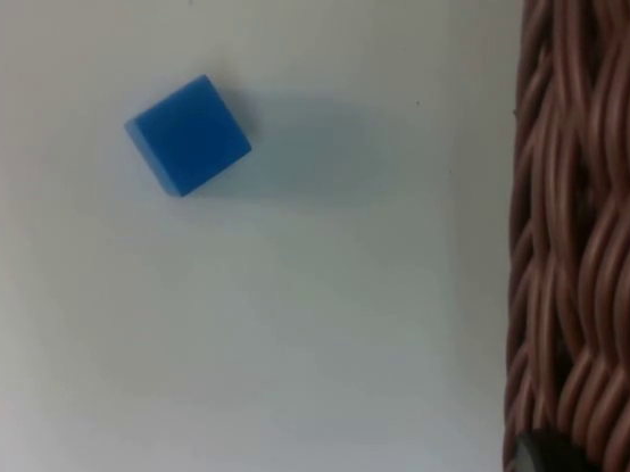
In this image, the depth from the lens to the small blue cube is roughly 24.1 cm.
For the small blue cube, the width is 3.5 cm.
